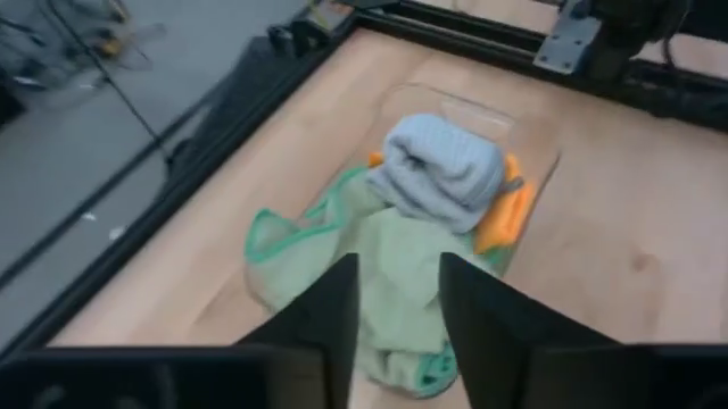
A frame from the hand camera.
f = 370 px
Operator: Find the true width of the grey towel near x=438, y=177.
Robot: Around 3.8 inches, I'd say.
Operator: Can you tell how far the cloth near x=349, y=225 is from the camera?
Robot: It's 11.7 inches away.
